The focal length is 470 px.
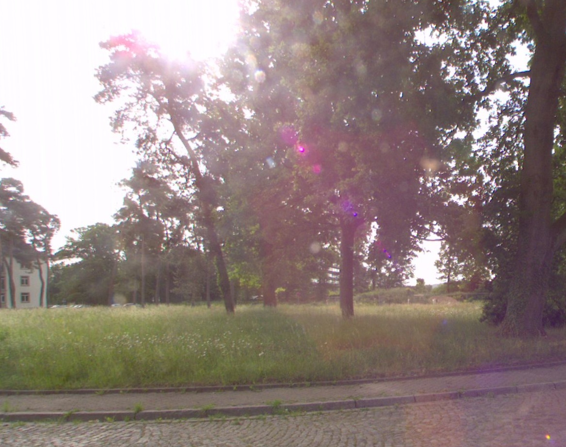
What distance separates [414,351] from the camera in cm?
1038

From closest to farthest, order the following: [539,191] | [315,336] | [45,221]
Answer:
1. [539,191]
2. [315,336]
3. [45,221]

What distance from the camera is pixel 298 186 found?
29.8 feet

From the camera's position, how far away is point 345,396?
737 centimetres

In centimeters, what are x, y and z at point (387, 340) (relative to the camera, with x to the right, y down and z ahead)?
(293, 324, 1295)

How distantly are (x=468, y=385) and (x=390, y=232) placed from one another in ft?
10.6

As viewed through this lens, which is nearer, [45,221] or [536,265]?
[536,265]

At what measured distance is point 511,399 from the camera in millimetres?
6626

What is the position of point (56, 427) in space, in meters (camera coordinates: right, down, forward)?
(-3.00, 2.83, 7.34)

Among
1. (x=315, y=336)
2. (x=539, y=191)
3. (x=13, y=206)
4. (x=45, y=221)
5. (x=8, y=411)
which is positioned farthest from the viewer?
(x=45, y=221)

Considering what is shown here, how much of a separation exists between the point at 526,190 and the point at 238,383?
359 inches

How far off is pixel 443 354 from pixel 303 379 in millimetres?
3465

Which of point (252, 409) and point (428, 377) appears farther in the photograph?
point (428, 377)

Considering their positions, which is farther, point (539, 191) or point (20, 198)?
point (20, 198)

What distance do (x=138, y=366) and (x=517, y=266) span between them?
10066 mm

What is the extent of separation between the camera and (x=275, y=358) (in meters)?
10.8

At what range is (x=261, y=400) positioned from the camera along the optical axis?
763cm

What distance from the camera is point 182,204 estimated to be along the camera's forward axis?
33940mm

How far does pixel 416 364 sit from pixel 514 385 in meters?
2.29

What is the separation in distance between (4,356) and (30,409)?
353 cm

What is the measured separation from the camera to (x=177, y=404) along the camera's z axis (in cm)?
794

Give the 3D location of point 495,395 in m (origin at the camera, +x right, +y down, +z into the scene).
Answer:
(3.43, 2.75, 6.90)

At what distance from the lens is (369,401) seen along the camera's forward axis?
7.18 m
